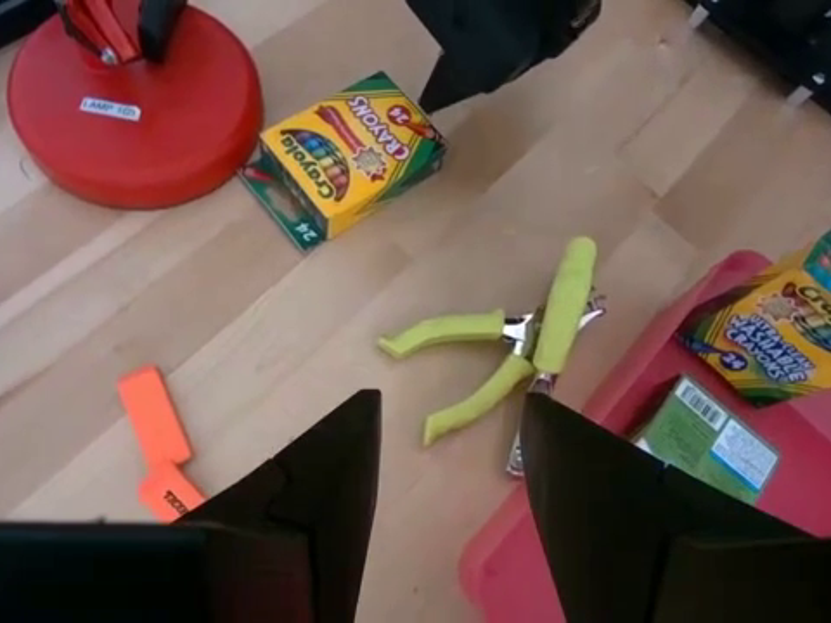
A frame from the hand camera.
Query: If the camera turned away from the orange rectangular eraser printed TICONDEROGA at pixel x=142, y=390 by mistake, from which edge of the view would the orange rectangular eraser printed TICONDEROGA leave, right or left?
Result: left
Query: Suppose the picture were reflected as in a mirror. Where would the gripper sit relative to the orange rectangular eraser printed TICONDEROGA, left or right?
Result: left
